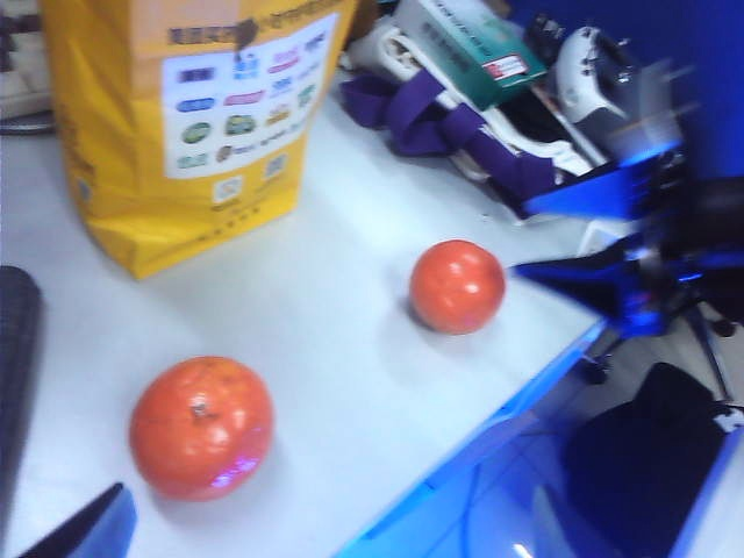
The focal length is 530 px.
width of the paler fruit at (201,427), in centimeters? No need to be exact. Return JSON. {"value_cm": 7}
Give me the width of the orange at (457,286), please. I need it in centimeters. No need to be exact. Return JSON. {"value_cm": 8}
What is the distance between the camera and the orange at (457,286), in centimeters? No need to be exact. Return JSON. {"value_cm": 40}
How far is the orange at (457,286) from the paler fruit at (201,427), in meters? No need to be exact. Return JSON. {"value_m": 0.21}
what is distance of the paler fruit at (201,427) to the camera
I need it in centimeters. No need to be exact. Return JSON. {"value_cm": 27}
